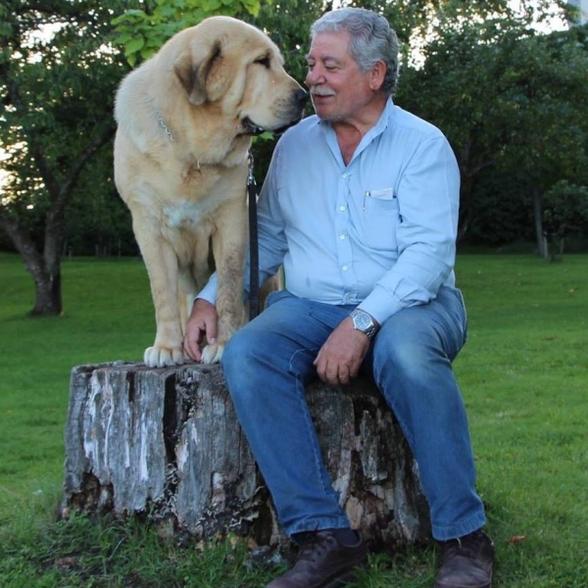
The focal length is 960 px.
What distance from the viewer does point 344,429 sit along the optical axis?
10.7ft

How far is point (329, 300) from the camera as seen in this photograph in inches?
131

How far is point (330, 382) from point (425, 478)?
1.41 ft

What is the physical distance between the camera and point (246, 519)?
3264mm

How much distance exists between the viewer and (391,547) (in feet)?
10.9

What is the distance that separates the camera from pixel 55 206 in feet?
53.4

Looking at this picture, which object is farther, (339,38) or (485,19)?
(485,19)

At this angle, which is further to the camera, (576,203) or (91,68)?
(576,203)

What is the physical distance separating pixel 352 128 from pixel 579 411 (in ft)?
14.0

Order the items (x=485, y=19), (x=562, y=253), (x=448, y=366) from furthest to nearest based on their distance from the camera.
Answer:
(x=562, y=253) > (x=485, y=19) > (x=448, y=366)

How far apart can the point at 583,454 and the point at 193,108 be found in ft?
10.5

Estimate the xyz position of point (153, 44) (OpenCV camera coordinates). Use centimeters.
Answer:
(-97, -172, 663)

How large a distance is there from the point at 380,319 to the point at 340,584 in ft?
2.73

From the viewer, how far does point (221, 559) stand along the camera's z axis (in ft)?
10.4

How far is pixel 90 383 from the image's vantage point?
3455 mm

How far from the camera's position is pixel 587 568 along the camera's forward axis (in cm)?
317

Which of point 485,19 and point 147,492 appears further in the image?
point 485,19

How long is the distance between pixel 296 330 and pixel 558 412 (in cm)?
435

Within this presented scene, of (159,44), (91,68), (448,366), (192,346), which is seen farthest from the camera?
(91,68)

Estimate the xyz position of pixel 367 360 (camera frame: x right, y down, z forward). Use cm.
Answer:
(24, 22, 319)

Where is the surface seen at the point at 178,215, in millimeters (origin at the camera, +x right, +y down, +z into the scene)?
(-443, -303, 3703)

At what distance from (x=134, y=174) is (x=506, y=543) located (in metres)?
1.91

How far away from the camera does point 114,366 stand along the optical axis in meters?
3.61
